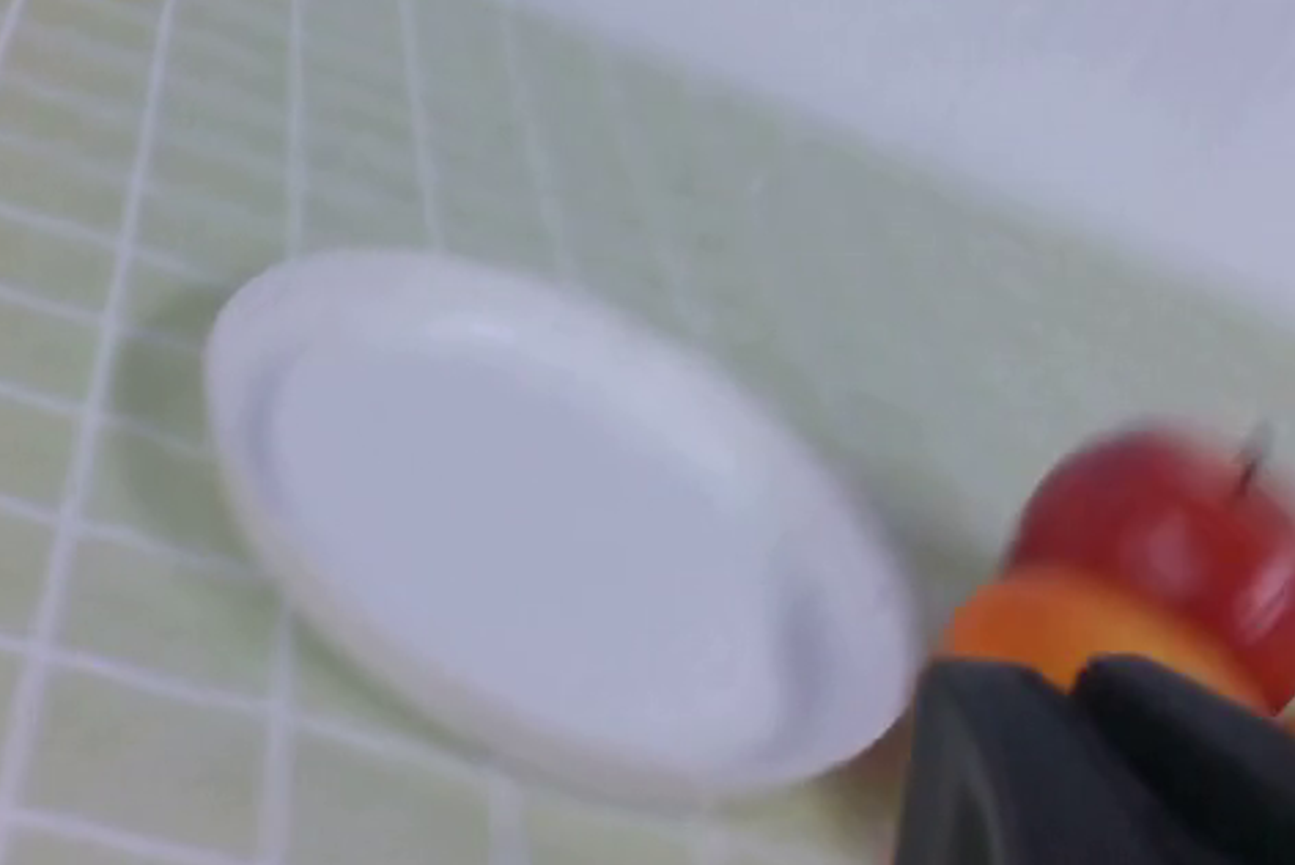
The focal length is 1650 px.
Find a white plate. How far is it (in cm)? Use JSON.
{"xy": [533, 517], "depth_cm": 41.5}
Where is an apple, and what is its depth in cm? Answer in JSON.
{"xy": [1175, 517], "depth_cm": 37.2}
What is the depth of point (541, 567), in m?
0.398
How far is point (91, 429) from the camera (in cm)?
37.4
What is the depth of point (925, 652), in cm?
44.1
